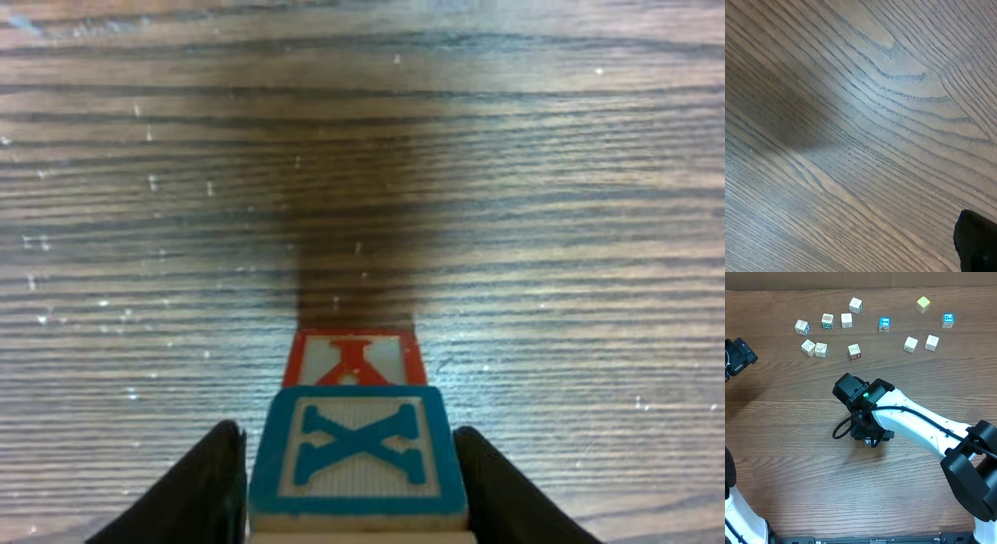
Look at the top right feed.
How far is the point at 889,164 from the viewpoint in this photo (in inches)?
9.36

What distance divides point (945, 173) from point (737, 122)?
0.660 ft

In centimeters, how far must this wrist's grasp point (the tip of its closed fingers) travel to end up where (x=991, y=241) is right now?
5.6

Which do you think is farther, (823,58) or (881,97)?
(881,97)

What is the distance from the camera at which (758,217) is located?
0.219m

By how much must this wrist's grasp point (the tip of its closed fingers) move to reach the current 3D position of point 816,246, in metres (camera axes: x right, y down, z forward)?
(-0.030, 0.078, 0.150)

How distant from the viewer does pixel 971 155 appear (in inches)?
10.14

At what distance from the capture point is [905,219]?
26.1 centimetres

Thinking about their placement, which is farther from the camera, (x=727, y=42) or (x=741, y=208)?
(x=741, y=208)

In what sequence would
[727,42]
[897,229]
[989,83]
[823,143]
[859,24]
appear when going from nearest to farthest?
1. [727,42]
2. [859,24]
3. [823,143]
4. [989,83]
5. [897,229]

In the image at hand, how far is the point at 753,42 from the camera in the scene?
0.178m

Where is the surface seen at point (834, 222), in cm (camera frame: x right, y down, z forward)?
(-2.6, 8.6, 24.1)

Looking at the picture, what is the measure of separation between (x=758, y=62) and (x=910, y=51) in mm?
124

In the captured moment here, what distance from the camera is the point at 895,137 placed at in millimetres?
231

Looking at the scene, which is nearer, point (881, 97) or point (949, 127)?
point (881, 97)

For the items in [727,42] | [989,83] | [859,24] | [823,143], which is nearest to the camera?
[727,42]

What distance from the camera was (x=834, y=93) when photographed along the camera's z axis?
205 millimetres

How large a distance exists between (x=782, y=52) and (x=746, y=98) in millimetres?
47

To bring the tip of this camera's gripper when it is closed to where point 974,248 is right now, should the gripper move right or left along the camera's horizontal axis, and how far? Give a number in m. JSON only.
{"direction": "right", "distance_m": 0.051}

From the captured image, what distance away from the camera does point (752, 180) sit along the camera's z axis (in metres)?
0.208

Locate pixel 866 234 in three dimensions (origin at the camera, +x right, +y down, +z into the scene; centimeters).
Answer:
(0.4, 10.1, 25.5)

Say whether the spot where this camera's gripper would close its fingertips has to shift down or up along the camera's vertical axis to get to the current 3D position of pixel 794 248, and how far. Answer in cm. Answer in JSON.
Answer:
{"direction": "down", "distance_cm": 7.9}

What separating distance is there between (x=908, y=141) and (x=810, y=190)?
0.101m

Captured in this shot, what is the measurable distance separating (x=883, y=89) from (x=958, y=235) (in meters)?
0.143

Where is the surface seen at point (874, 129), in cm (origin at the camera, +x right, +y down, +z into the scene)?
(1.2, -0.6, 22.4)

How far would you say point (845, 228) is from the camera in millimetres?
247

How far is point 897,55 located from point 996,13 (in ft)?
0.293
